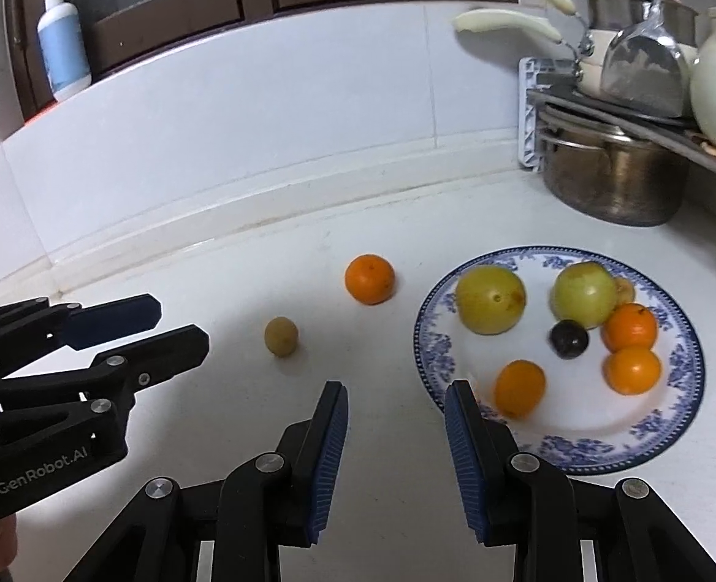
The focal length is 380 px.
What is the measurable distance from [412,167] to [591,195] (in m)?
0.223

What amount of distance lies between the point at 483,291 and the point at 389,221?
20.1cm

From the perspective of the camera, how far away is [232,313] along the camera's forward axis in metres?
0.331

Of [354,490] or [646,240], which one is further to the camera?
[646,240]

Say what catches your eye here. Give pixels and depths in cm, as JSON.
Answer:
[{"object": "orange", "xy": [369, 279], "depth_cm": 29.1}]

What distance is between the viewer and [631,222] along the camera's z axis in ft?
1.102

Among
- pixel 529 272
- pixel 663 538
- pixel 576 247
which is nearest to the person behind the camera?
pixel 663 538

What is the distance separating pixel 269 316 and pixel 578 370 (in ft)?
0.806

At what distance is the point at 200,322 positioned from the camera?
32.7 centimetres

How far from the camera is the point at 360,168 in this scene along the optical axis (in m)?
0.447

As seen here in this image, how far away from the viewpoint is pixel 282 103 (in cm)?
39.4

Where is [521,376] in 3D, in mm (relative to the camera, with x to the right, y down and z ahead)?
(91, 49, 194)

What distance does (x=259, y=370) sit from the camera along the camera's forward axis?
27.0cm

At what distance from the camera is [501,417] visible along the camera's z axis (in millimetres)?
196

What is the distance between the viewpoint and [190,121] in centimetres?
37.9

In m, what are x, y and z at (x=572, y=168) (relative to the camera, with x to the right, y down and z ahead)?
(0.235, -0.138, 0.354)

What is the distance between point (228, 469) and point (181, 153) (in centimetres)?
35.8

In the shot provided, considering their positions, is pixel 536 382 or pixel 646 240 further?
pixel 646 240
